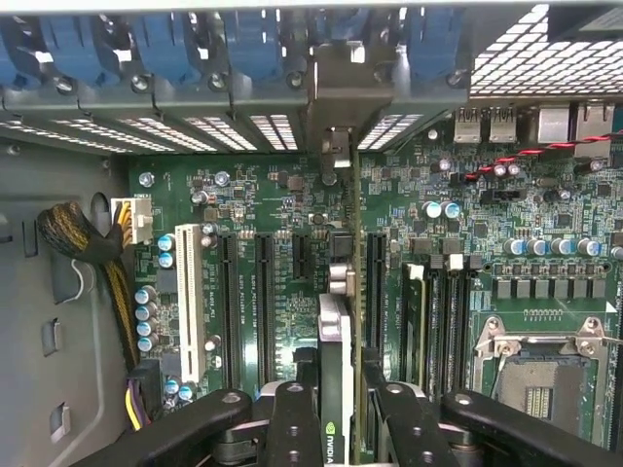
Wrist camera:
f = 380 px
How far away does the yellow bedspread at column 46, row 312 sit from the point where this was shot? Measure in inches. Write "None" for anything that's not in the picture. None
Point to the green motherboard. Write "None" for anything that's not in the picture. column 486, row 244
